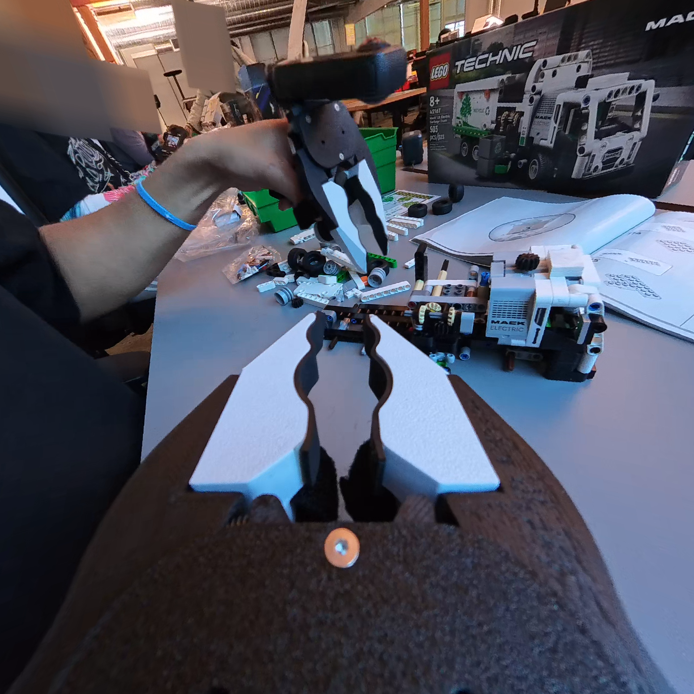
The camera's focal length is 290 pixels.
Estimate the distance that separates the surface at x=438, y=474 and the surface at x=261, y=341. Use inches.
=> Approx. 10.4 inches
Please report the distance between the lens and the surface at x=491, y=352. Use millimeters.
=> Approx. 228 millimeters
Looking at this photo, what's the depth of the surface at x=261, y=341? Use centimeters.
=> Approx. 30.2 centimeters
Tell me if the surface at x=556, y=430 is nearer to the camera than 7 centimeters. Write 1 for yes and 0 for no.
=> 0
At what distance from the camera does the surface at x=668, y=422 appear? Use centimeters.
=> Approx. 16.4 centimeters
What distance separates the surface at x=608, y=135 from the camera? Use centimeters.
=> Approx. 35.5 centimeters
